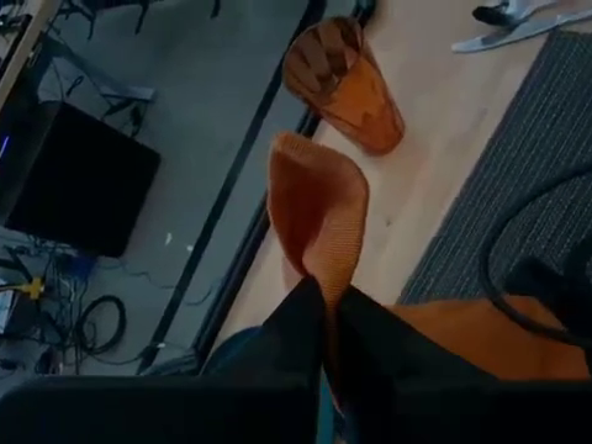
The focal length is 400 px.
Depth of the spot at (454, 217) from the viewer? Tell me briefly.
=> The scene depth at the spot at (454, 217) is 43 centimeters.
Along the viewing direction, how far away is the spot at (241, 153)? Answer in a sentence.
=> The spot at (241, 153) lies at roughly 208 centimeters from the camera.
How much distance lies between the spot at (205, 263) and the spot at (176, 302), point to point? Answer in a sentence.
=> The distance from the spot at (205, 263) to the spot at (176, 302) is 25 centimeters.
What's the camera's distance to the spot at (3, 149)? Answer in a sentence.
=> The spot at (3, 149) lies at roughly 217 centimeters from the camera.
